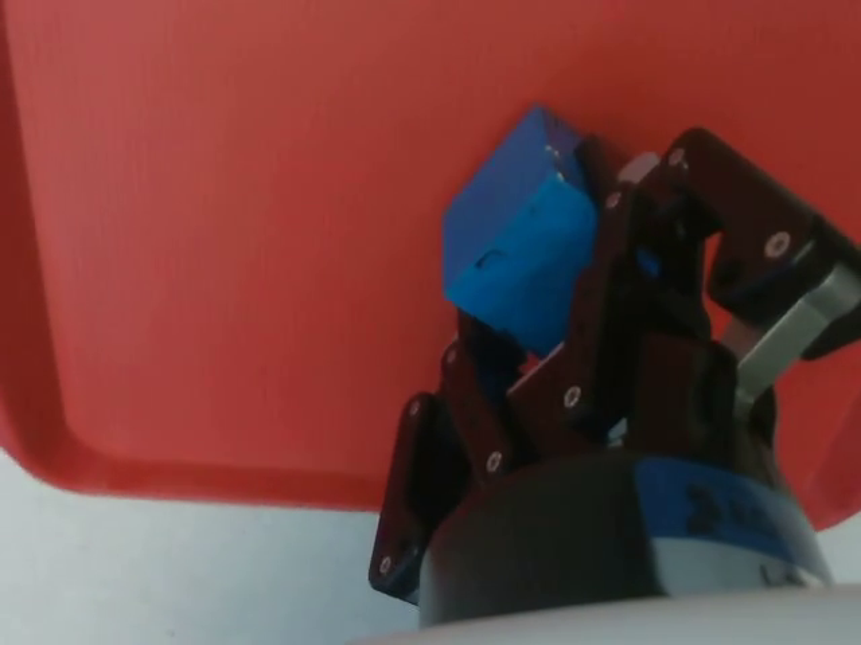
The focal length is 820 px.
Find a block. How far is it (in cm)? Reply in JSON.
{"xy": [518, 249], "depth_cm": 22.7}
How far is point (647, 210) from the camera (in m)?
0.19
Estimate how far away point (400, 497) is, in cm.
21.6
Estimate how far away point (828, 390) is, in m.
0.34
